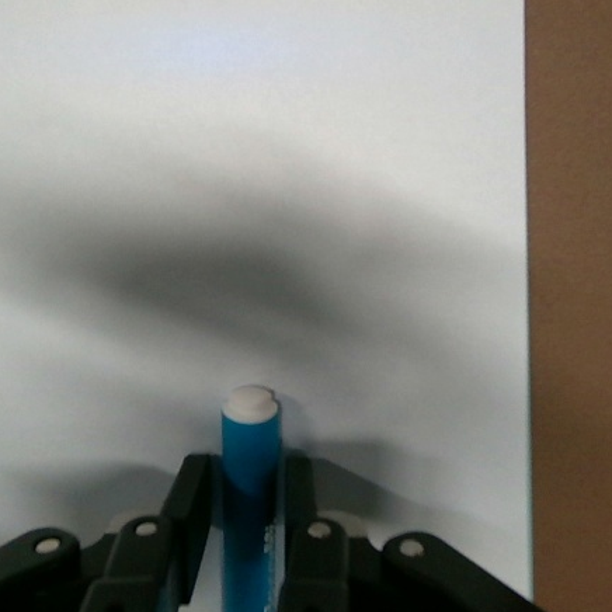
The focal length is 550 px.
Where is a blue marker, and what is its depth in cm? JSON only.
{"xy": [250, 414], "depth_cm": 14.5}
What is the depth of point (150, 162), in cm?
14.2
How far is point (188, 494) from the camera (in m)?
0.136
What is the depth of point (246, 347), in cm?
15.3
